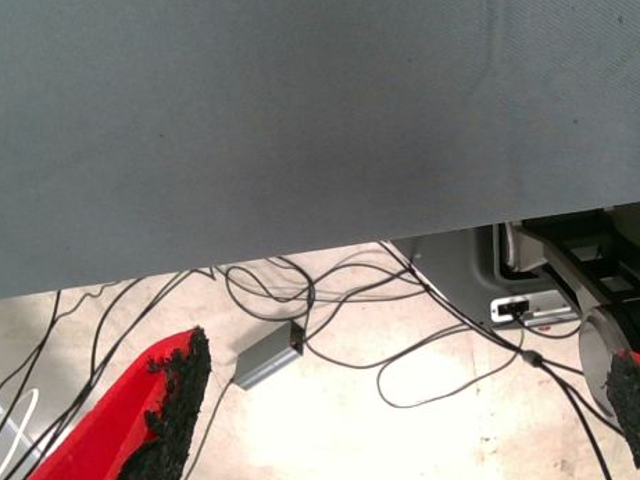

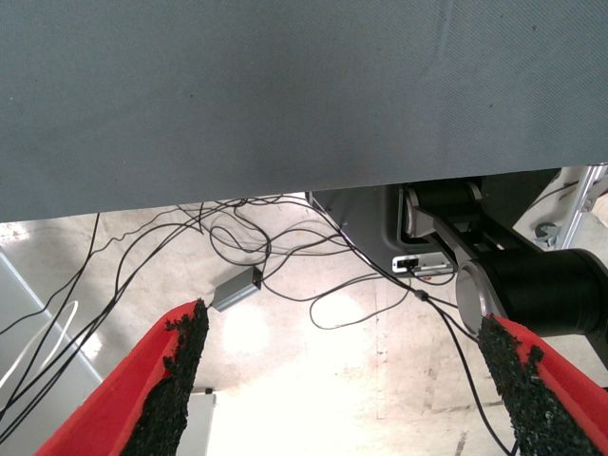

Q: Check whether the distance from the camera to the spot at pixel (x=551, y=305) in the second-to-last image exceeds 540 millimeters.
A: yes
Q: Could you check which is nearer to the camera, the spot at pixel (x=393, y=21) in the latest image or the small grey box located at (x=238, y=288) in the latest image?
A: the spot at pixel (x=393, y=21) in the latest image
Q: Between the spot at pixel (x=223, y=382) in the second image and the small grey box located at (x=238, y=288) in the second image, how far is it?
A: 787 millimeters
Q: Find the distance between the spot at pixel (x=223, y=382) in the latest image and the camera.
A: 1937 millimeters
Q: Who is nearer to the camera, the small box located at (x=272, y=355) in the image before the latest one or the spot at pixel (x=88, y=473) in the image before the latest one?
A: the spot at pixel (x=88, y=473) in the image before the latest one
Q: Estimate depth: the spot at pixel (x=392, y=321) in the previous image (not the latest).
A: 1476 millimeters
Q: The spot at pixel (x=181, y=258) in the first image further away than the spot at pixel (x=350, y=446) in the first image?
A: no
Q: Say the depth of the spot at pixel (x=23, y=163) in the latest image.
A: 202 millimeters
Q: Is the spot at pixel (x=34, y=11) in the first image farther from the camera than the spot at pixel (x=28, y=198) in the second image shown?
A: no
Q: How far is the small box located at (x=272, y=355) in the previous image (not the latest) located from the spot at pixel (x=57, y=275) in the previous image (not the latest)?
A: 1239 millimeters
